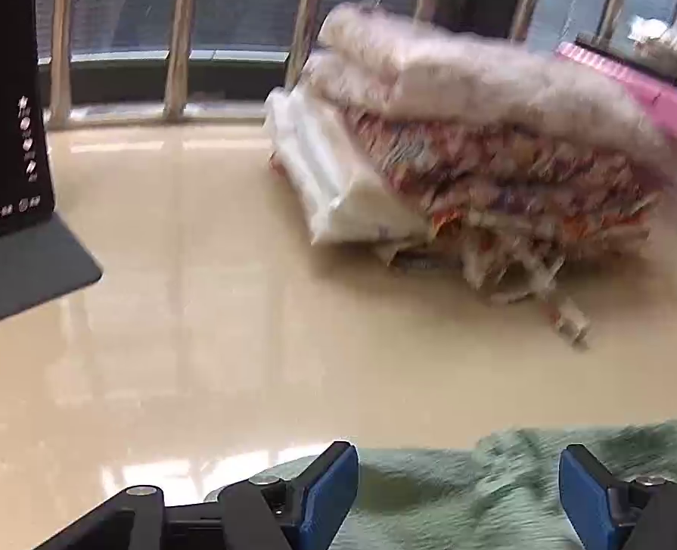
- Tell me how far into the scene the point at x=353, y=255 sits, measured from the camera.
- Around 36.9 cm
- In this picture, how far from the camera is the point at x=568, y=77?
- Around 34.5 cm
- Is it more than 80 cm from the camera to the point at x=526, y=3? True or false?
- False
